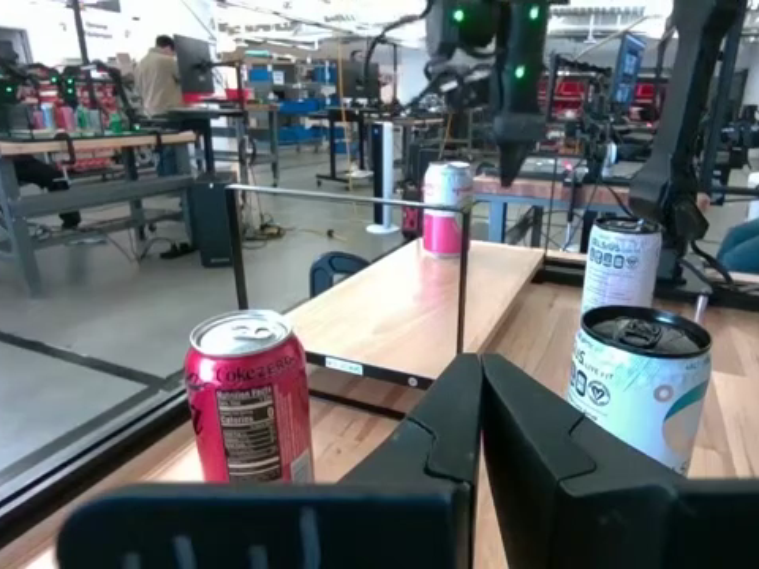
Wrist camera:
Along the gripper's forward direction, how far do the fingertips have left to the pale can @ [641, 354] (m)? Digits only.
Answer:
0.088
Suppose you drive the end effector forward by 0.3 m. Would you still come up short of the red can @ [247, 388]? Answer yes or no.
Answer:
no
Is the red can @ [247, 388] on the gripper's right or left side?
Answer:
left
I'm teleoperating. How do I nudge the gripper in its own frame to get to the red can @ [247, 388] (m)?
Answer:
0.108 left, 0.083 down, 0.134 forward
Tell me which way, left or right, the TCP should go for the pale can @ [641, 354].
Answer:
right
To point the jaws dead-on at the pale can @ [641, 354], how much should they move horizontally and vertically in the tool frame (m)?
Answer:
0.073 right, 0.040 down
